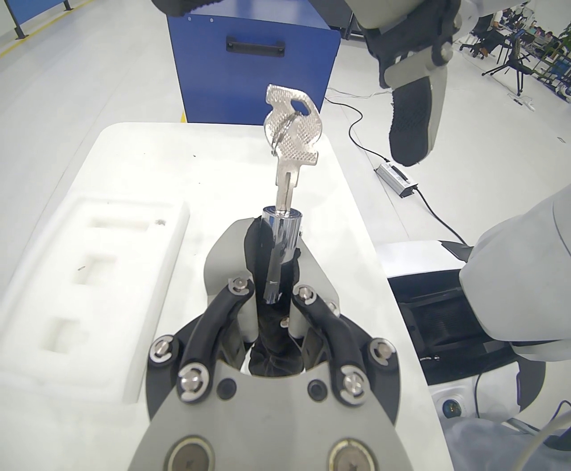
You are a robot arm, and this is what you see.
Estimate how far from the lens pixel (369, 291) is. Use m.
0.364 m
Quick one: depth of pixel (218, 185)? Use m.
0.460 m
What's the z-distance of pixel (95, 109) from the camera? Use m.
1.544 m
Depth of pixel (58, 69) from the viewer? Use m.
1.857 m
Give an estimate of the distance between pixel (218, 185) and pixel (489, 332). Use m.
0.580 m
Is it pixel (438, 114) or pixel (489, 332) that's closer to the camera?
pixel (438, 114)
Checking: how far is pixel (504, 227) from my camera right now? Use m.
0.329 m
